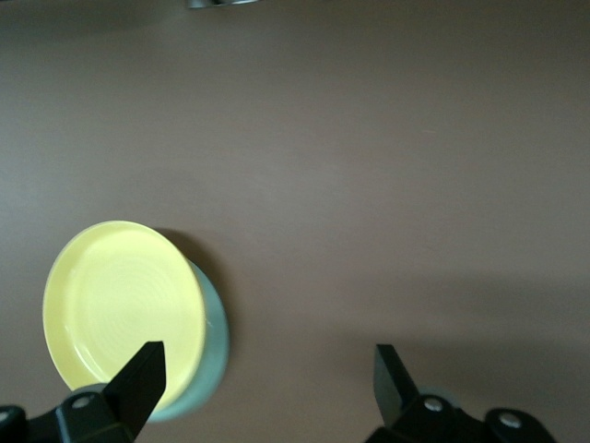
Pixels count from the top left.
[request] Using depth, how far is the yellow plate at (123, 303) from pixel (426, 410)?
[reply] 31.8 cm
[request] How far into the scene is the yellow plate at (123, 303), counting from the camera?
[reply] 34.3 cm
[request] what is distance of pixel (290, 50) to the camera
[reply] 34.4 cm
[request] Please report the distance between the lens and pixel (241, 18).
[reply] 36.0 cm
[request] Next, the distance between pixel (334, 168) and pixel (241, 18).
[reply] 18.4 cm
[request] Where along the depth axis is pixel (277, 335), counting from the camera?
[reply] 33.8 cm
